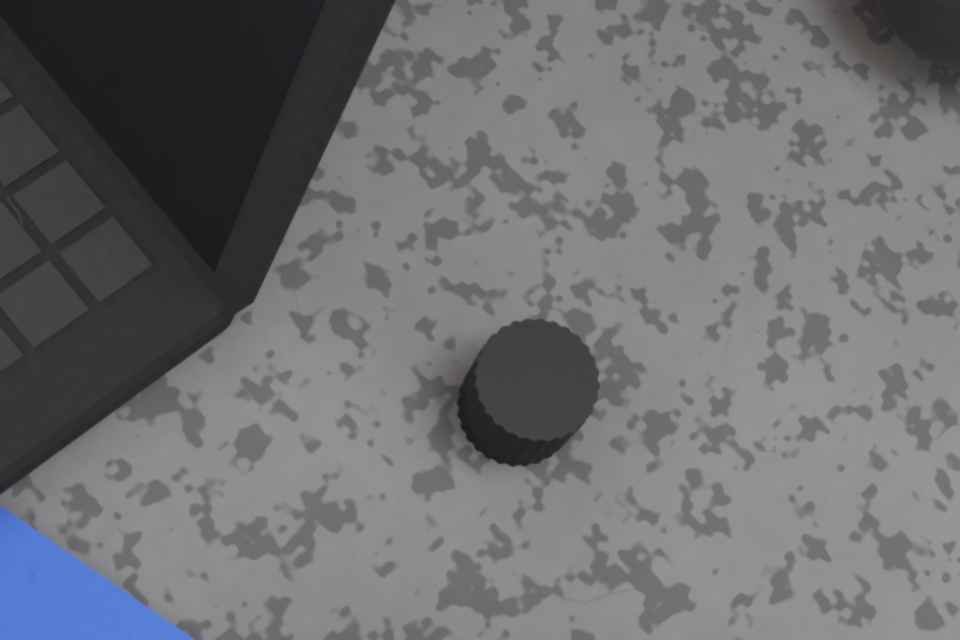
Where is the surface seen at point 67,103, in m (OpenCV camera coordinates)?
(-0.103, -0.054, 0.388)

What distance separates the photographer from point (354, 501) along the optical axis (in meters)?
0.39

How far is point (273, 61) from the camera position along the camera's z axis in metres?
0.31

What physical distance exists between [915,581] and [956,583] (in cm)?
1.1

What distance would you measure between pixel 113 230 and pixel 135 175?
15mm

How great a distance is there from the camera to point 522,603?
38.7 cm

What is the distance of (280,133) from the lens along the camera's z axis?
0.32 metres

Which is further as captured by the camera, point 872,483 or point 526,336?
point 872,483

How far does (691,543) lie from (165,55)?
179 millimetres

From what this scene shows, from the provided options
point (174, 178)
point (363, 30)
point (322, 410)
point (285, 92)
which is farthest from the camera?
point (322, 410)

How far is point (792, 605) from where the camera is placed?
399 millimetres

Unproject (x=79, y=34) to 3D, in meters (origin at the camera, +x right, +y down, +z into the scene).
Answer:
(-0.094, -0.067, 0.362)

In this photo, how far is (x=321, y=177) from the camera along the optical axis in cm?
41.4

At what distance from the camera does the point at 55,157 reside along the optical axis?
1.274ft

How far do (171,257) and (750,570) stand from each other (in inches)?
6.60

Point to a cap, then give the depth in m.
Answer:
(527, 392), 0.375 m

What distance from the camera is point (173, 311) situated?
0.38m

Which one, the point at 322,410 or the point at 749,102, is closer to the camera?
the point at 322,410
